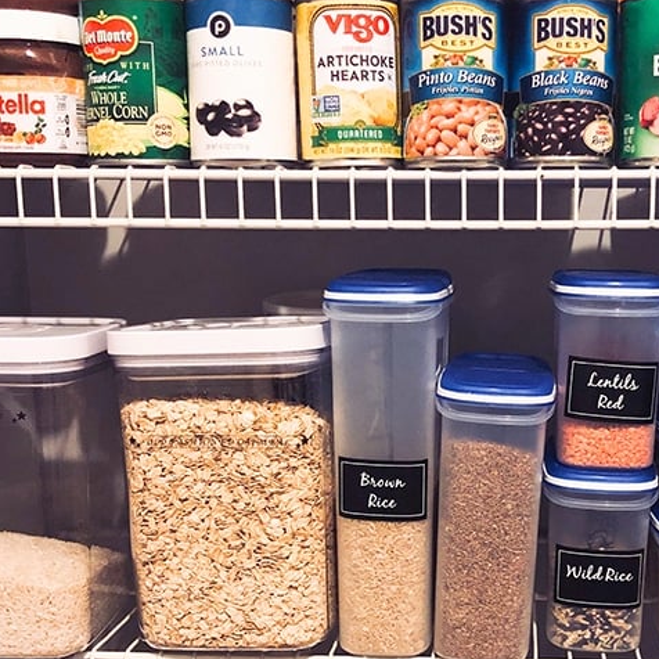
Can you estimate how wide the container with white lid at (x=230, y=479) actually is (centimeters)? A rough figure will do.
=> 13 centimeters
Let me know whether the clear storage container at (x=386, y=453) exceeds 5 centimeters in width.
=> Yes
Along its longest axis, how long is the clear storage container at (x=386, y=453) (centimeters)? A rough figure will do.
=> 25 centimeters
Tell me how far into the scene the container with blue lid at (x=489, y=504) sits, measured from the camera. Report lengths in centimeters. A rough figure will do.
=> 106 centimeters
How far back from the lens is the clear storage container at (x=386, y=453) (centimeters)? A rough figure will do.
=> 107 centimeters
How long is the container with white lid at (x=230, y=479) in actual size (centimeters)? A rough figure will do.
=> 21 centimeters
